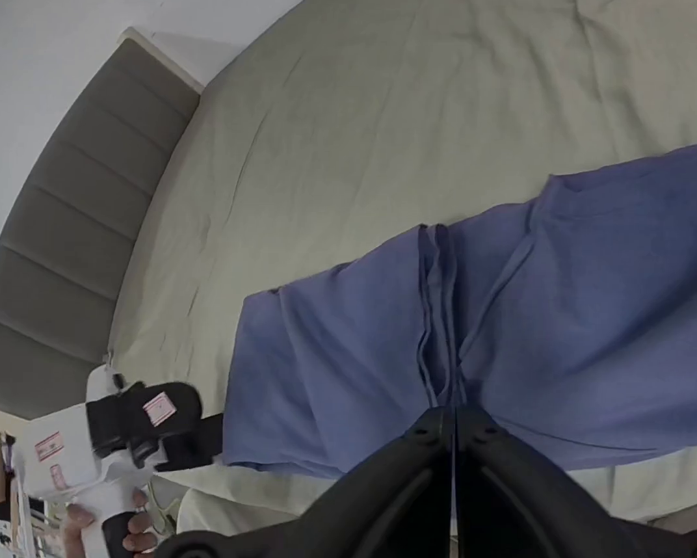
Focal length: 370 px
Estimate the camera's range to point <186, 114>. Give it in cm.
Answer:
About 110.8 cm from the camera.
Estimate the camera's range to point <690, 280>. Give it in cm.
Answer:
About 12.1 cm from the camera.
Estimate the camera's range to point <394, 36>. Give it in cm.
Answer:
About 43.5 cm from the camera.
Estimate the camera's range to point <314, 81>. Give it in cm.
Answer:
About 52.2 cm from the camera.
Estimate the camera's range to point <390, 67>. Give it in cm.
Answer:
About 40.3 cm from the camera.
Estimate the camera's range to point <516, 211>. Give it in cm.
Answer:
About 20.7 cm from the camera.
